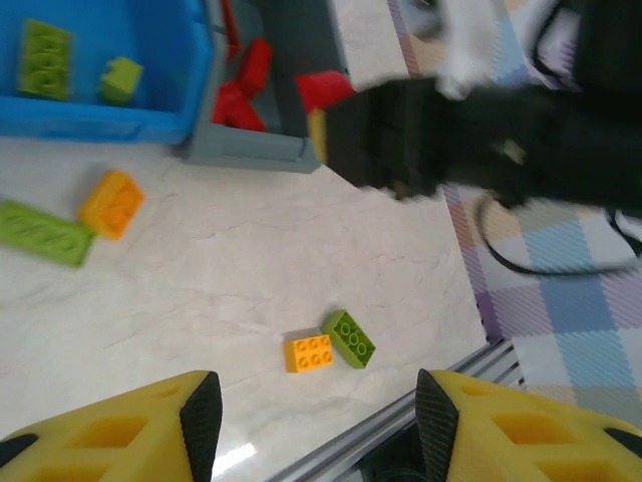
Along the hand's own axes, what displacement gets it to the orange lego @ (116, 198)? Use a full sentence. Move 15.9 cm to the left, 3.4 cm down and 23.0 cm forward.
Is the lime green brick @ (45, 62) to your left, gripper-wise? Yes
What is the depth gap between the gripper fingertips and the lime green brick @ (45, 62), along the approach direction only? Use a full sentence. To be level with the lime green brick @ (45, 62), the gripper must still advance 27.4 cm.
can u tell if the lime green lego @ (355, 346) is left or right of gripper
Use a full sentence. The side of the gripper that the lime green lego @ (355, 346) is on is the right.
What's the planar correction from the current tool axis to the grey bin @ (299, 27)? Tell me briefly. You'd move 1.8 cm to the left and 9.6 cm up.
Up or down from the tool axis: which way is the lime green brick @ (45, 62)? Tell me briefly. You'd move up.
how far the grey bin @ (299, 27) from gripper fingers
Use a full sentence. The distance separating the grey bin @ (299, 27) from the fingertips is 44.9 cm.
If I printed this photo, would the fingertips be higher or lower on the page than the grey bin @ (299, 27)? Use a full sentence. The fingertips are lower in the photo.
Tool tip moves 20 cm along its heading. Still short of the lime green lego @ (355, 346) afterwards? Yes
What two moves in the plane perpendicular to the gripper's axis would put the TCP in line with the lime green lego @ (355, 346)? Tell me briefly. Shift 4.6 cm to the right and 23.1 cm down.
